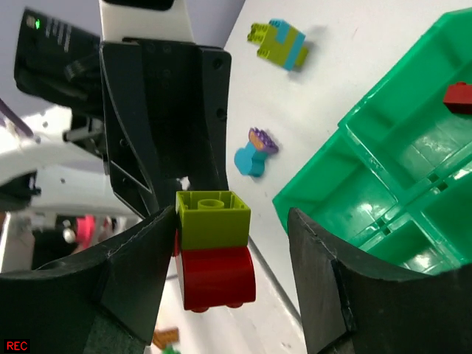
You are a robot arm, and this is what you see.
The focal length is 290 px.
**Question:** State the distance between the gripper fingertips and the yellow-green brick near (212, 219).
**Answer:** 2.1cm, roughly.

